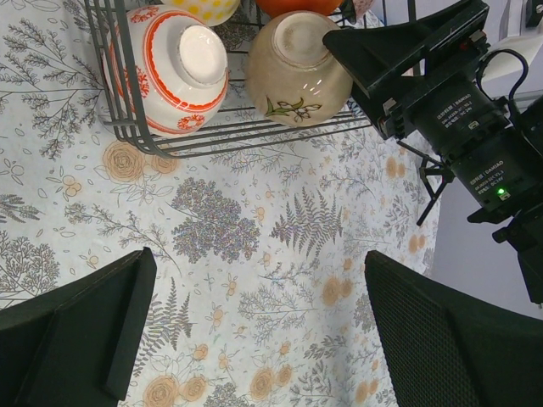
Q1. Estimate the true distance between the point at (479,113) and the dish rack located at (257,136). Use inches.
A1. 9.5 in

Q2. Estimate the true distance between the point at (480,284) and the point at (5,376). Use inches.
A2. 36.4 in

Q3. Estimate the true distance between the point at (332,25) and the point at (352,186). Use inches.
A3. 11.6 in

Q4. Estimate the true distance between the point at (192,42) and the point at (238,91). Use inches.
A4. 5.7 in

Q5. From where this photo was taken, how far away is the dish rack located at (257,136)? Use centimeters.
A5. 44.5 cm

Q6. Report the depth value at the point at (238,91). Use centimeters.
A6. 42.2 cm

